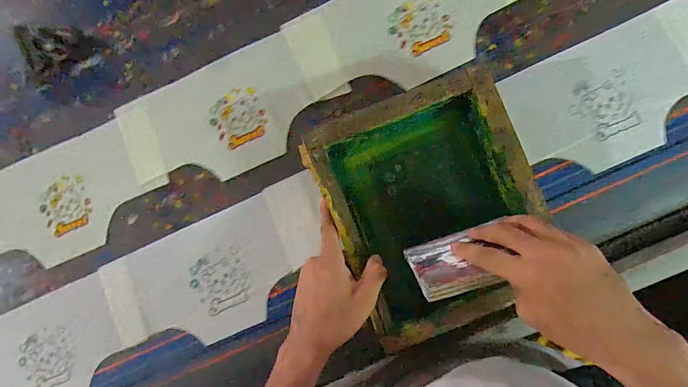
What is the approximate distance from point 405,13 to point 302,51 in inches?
5.82

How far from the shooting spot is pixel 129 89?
0.55 meters

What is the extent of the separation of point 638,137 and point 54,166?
77.9cm

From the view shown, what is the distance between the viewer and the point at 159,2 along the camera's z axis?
0.54 meters

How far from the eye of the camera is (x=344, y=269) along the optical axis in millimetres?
399

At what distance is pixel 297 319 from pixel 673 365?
0.32m

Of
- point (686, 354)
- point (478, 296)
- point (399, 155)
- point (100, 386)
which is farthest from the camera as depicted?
point (100, 386)

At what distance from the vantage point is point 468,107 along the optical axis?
422 millimetres

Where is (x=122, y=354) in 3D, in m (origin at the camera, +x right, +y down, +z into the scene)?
(-0.292, 0.212, 0.486)

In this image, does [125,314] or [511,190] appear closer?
[511,190]

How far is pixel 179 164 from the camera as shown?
514mm

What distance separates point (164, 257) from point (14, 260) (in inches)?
9.44

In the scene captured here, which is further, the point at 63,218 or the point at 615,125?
the point at 63,218

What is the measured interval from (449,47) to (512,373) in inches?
15.51

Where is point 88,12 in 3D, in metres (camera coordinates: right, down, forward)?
(-0.389, -0.276, 0.559)

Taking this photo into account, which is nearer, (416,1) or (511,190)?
(511,190)

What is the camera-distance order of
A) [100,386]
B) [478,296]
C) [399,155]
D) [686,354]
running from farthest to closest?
[100,386], [399,155], [478,296], [686,354]

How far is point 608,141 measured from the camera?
0.44 metres

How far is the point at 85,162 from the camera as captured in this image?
527mm

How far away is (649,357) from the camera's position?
0.28 meters

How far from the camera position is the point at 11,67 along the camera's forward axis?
0.59m

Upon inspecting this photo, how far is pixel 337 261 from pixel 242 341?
0.600 feet

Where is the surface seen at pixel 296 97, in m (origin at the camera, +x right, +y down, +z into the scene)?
(-0.065, -0.130, 0.498)
